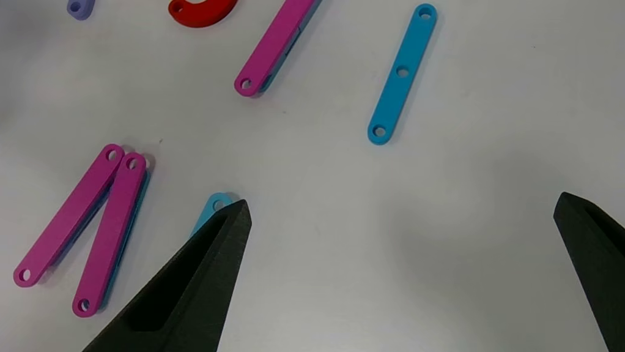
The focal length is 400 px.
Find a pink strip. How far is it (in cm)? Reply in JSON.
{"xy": [82, 199], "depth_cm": 30.8}
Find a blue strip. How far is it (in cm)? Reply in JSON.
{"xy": [403, 72], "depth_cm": 30.5}
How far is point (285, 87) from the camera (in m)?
0.317
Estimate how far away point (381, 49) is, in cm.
31.3
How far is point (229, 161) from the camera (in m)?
0.311
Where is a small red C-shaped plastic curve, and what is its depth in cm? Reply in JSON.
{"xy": [199, 19], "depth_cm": 32.9}
